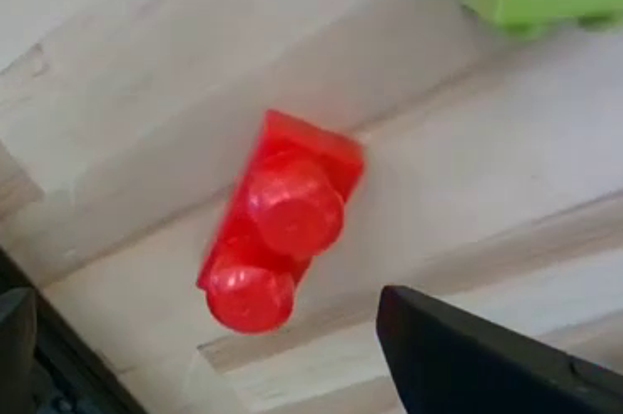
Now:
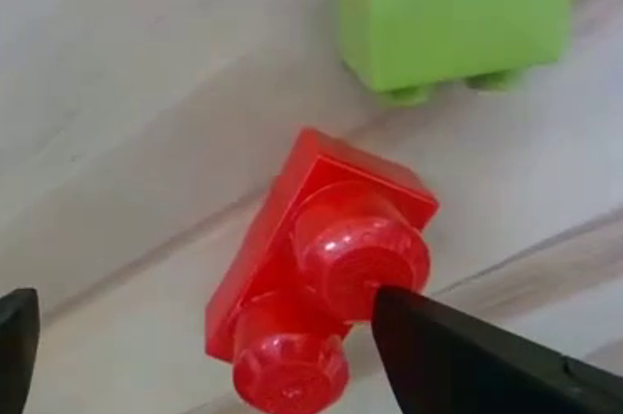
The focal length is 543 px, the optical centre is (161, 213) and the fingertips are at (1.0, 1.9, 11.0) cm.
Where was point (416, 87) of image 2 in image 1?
[532, 25]
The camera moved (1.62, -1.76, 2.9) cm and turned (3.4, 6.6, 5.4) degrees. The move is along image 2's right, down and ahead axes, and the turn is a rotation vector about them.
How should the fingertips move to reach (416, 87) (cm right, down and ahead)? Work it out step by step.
Same point in image 1: (532, 25)
Lens distortion: small
With the camera's turn undone = (532, 25) rotated by (-3.4, -6.6, -5.4) degrees = (425, 43)
Disparity in y = 43 - 87 = -44 px
Pixels from centre = 43 - 213 = -170 px
Depth = (focal length · move down - pixels from centre · move ahead) / disparity = (543 · (-1.76) - (-170) · 2.9) / (-44) = (-955.68 - (-493)) / (-44) = -462.68 / (-44) = 10.5 cm
Right of the camera = (x - centre x) · depth / focal length = (416 - 161) · 10.5 / 543 = 4.9 cm
Down from the camera = (y - centre y) · depth / focal length = (87 - 213) · 10.5 / 543 = -2.4 cm
Offset = (right, down, depth) - fingertips = (4.9, -2.4, 10.5) - (1.0, 1.9, 11.0) = (3.9, -4.3, -0.5) cm
Between the fingers? no
